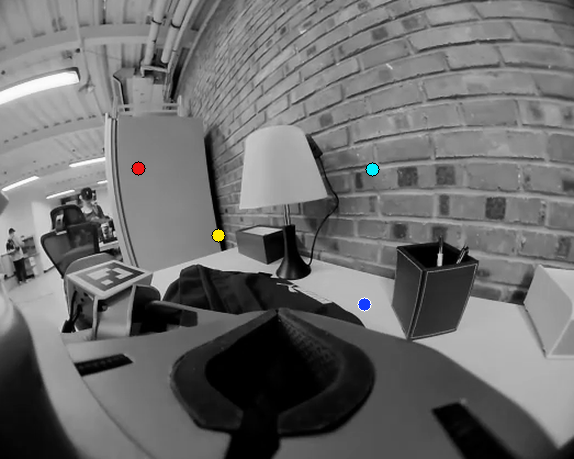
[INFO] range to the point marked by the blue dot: 29 cm
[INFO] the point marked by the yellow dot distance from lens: 117 cm
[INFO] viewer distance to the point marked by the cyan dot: 35 cm
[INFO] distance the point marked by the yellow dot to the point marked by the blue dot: 110 cm
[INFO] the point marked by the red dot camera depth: 63 cm
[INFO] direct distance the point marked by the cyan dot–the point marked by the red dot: 100 cm
